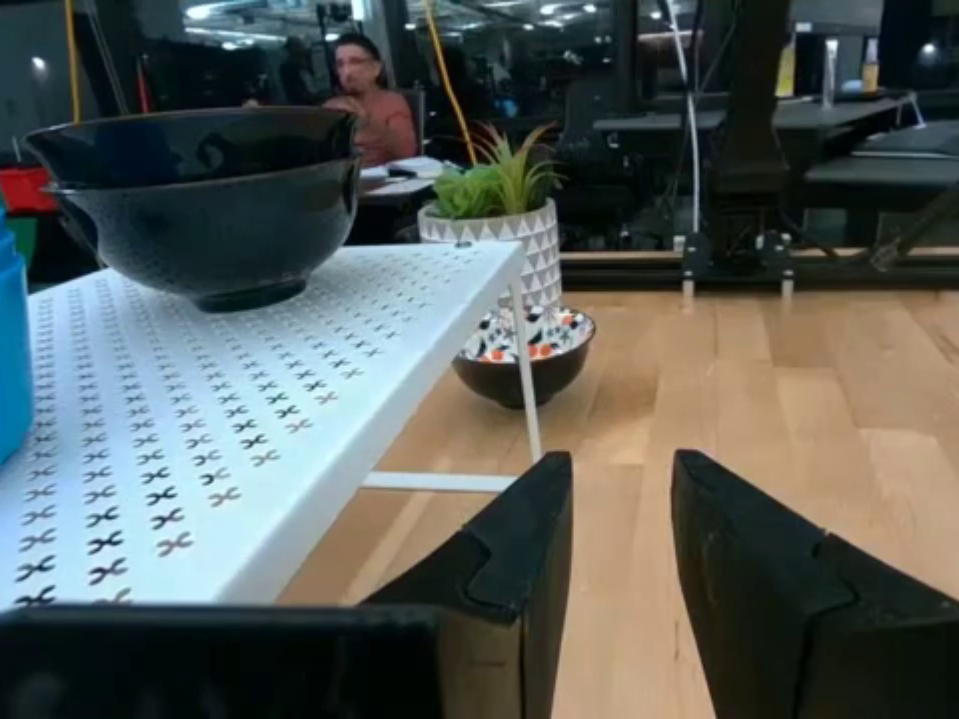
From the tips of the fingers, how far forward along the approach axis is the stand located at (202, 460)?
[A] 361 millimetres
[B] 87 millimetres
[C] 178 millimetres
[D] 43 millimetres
D

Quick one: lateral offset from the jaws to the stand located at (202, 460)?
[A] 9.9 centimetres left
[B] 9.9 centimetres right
A

